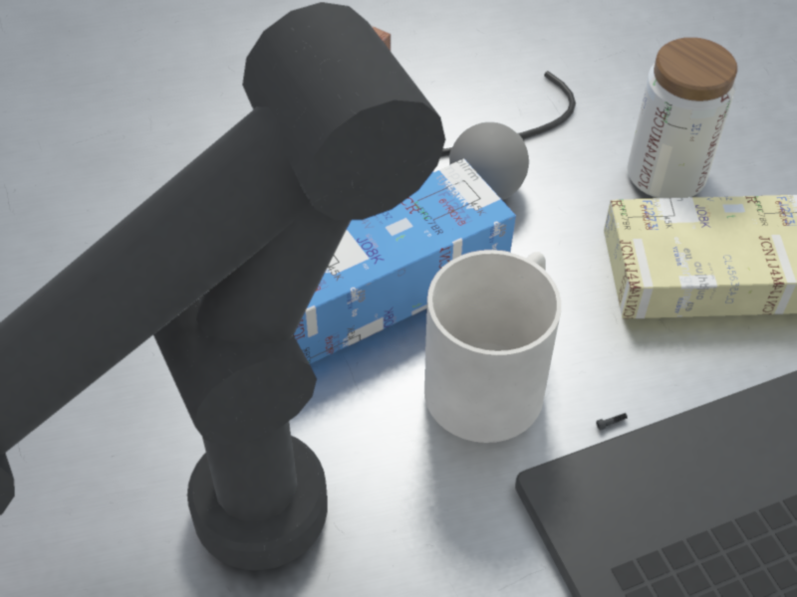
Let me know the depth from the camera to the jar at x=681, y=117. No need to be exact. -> 34 inches
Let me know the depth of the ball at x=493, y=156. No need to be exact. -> 35 inches
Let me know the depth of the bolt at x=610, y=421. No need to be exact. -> 32 inches
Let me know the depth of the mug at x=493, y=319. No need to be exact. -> 33 inches
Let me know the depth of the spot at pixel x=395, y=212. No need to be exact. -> 34 inches
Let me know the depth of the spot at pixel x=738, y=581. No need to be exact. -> 29 inches
